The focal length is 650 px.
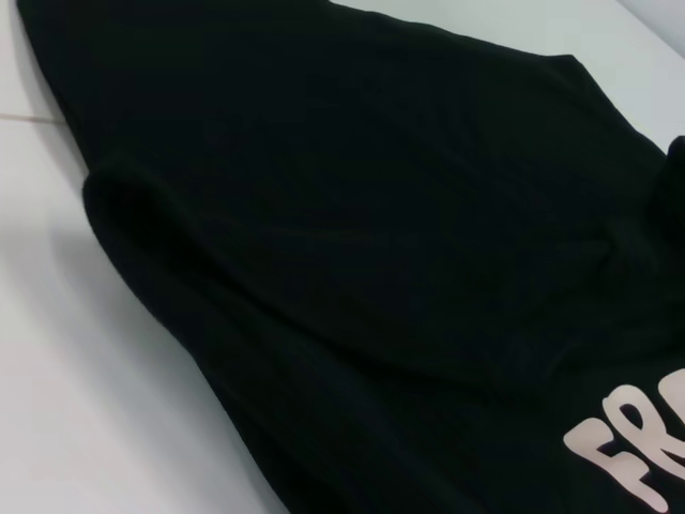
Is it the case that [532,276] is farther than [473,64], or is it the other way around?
[473,64]

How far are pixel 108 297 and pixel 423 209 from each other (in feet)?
0.615

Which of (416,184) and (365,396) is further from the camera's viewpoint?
(416,184)

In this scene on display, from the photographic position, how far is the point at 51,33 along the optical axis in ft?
1.079

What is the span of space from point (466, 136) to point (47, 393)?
1.036ft

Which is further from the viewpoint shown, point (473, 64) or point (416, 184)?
point (473, 64)

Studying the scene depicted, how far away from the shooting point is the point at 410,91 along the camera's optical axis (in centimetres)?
44.8

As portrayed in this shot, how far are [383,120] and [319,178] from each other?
3.36 inches

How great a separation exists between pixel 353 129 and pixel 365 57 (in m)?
0.087

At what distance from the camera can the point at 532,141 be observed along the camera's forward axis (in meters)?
0.470

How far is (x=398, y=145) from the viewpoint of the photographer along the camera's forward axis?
1.305 ft

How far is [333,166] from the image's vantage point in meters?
0.359

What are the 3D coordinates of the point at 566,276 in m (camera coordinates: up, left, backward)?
(-0.009, -0.130, -0.367)

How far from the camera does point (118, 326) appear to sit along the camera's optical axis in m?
0.236

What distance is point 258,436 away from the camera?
225 mm

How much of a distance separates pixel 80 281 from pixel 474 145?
0.916 ft

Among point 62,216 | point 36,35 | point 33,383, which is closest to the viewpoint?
point 33,383

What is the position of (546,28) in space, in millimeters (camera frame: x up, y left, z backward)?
(252, -229, -713)

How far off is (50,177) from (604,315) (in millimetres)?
286

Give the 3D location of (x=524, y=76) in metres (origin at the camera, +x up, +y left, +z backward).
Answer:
(0.152, -0.157, -0.541)

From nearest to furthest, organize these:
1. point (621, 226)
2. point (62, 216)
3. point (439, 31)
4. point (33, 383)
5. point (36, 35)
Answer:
point (33, 383), point (62, 216), point (36, 35), point (621, 226), point (439, 31)

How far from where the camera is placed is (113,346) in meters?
0.229

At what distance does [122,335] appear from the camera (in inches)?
9.22
